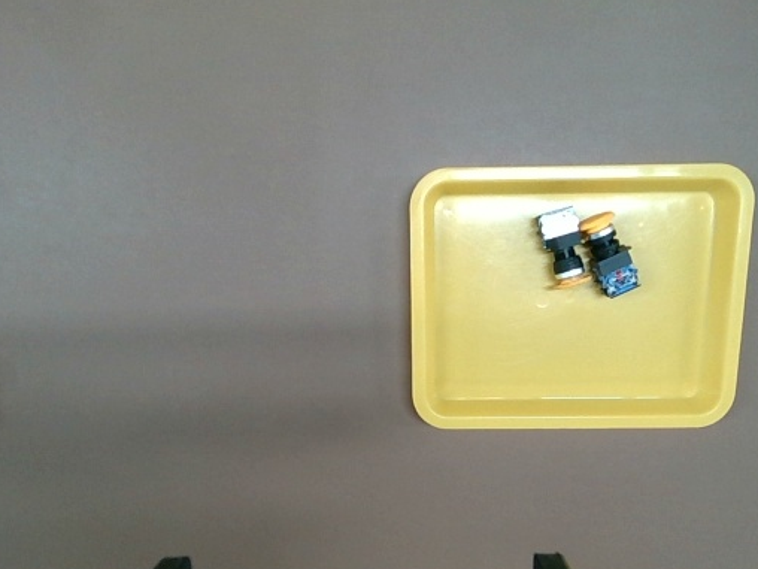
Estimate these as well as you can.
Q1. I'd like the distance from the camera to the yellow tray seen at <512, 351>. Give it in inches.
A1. 24.3 inches

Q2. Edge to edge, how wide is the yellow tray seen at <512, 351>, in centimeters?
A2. 33.0 centimeters

